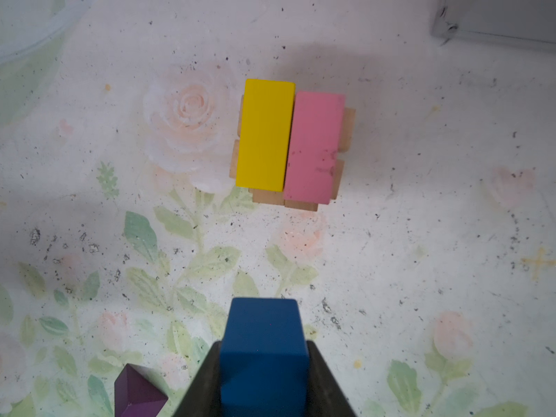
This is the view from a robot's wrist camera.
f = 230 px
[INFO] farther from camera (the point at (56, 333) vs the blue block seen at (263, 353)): The point at (56, 333)
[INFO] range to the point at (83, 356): 239mm
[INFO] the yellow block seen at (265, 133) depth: 142mm
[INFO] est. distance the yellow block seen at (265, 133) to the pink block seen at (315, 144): 31mm
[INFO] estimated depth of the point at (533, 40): 194mm
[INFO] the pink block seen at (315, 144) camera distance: 141mm
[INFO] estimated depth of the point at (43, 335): 240mm
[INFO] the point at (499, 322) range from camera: 214mm
